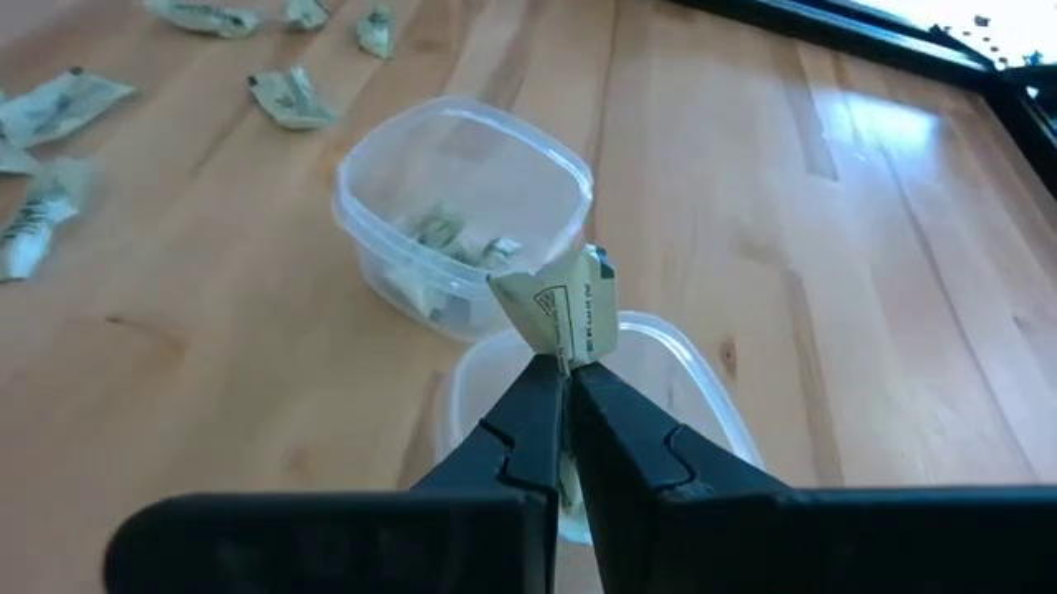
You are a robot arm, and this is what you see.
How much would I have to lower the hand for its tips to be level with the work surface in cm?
9.6
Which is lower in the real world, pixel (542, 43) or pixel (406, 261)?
pixel (542, 43)
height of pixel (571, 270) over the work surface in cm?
11.5
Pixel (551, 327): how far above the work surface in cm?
10.7
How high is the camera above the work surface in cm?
19.0
